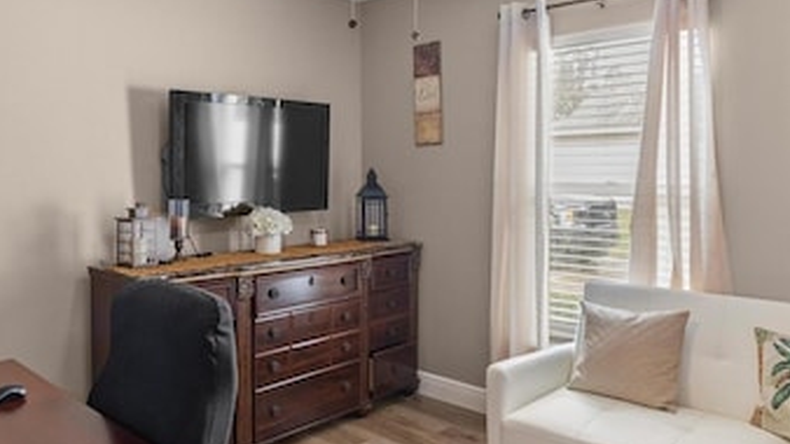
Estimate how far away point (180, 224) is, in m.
3.340
